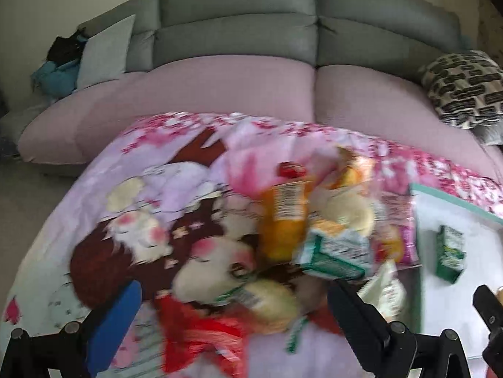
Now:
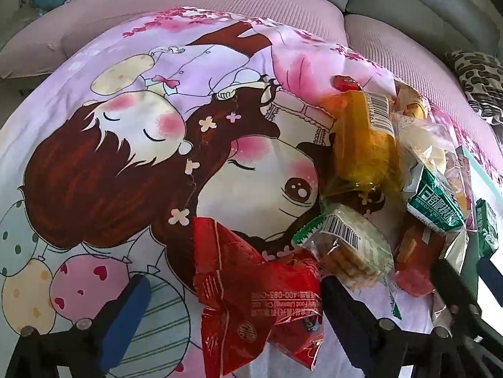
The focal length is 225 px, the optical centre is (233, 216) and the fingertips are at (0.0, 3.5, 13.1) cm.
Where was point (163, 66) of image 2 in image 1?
[150, 188]
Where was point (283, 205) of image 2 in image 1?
[228, 282]
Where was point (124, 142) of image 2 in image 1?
[131, 248]
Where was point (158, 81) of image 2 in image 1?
[148, 202]
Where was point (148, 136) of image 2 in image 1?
[145, 244]
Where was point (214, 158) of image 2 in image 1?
[185, 255]
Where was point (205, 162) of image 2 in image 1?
[180, 259]
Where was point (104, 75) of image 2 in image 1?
[112, 195]
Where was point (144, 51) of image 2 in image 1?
[137, 173]
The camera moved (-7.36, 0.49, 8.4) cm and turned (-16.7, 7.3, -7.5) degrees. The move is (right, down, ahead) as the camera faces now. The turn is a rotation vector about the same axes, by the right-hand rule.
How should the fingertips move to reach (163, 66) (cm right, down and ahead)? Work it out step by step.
Same point in image 1: (150, 188)
Lens distortion: too large to triangulate
Estimated depth ≈ 17.2 cm
Right of the camera ≈ -6.6 cm
Down from the camera ≈ -14.3 cm
Offset = (right, down, depth) - fingertips = (-6.6, -14.3, 17.2) - (0.0, 3.5, 13.1) = (-6.6, -17.8, 4.1) cm
Would closing now pinch that exact spot? no
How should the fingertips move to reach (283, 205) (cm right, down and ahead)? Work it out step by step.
Same point in image 1: (228, 282)
Lens distortion: small
With the camera's turn undone = (228, 282) rotated by (16.7, -7.3, 7.5) degrees = (196, 212)
Disparity in x = 196 - 283 = -87 px
Pixels from centre = 196 - 233 = -37 px
Depth = (focal length * move right - pixels from centre * move ahead) / disparity = (225 * (-7.36) - (-37) * 8.4) / (-87) = (-1656 - (-310.8)) / (-87) = -1345.2 / (-87) = 15.5 cm
Right of the camera ≈ 3.6 cm
Down from the camera ≈ -0.8 cm
Offset = (right, down, depth) - fingertips = (3.6, -0.8, 15.5) - (0.0, 3.5, 13.1) = (3.6, -4.3, 2.4) cm
Would closing now pinch that exact spot? no
